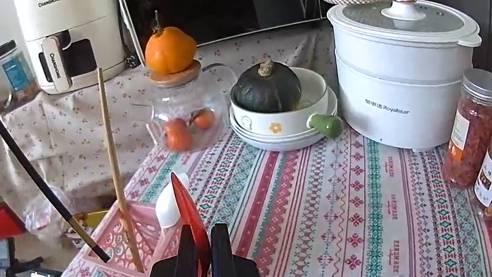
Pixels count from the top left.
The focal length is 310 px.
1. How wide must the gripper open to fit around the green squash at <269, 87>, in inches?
3.8 inches, roughly.
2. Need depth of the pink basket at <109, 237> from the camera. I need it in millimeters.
The camera is 284 millimeters from the pink basket at <109, 237>.
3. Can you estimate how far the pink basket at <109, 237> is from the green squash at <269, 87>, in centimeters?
~28.9 centimeters
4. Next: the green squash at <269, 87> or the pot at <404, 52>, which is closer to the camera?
The pot is closer to the camera.
